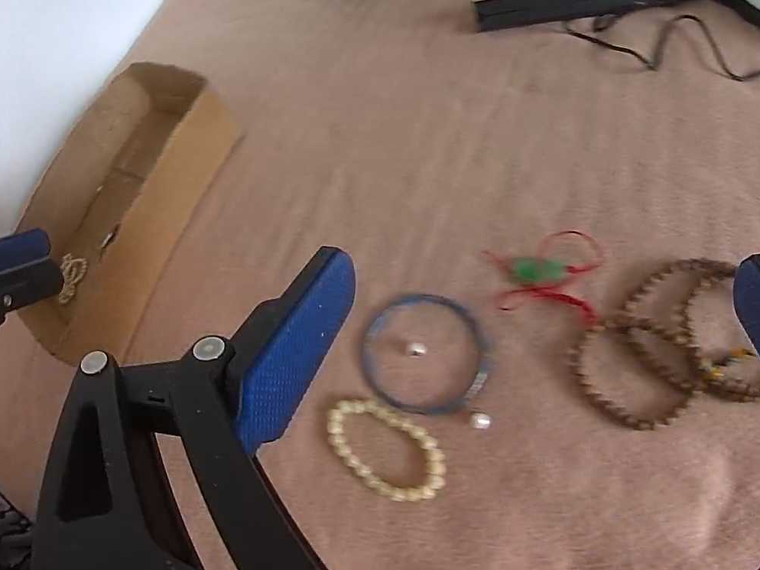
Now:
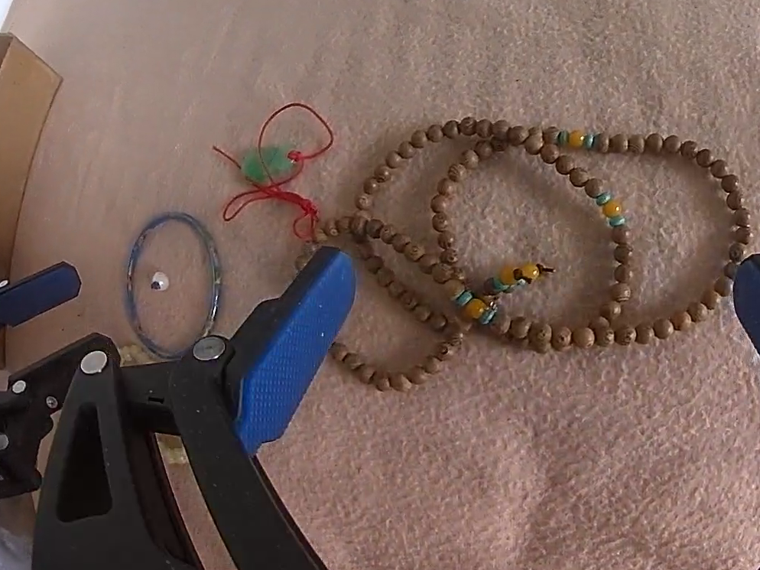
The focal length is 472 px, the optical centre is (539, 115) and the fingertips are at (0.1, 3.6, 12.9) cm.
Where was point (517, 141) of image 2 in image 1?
[730, 274]
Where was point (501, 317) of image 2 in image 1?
[727, 379]
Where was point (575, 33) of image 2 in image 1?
out of view
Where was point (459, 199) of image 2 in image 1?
[696, 307]
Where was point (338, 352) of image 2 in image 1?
[606, 406]
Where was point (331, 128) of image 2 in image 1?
[599, 252]
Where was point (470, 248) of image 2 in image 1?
[704, 338]
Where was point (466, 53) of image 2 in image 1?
[692, 212]
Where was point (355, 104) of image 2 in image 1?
[614, 237]
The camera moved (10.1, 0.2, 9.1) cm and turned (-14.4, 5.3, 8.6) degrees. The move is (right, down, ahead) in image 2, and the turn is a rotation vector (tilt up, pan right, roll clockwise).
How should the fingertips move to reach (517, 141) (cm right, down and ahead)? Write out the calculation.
Same point in image 1: (730, 274)
Lens distortion: too large to triangulate
Depth ≈ 16.8 cm
Right of the camera = (x − centre x) × depth / focal length = (517 − 539) × 16.8 / 472 = -0.8 cm
Down from the camera = (y − centre y) × depth / focal length = (141 − 115) × 16.8 / 472 = 0.9 cm
From the fingertips = (right, down, depth) − fingertips = (-0.8, 0.9, 16.8) − (0.1, 3.6, 12.9) = (-0.9, -2.7, 3.9) cm
Between the fingers? no
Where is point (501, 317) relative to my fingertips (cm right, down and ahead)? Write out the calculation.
Same point in image 1: (727, 379)
Lens distortion: too large to triangulate
Depth ≈ 13.9 cm
Right of the camera ≈ -1.2 cm
Down from the camera ≈ 6.4 cm
From the fingertips = (right, down, depth) − fingertips = (-1.2, 6.4, 13.9) − (0.1, 3.6, 12.9) = (-1.3, 2.8, 1.0) cm
Between the fingers? no
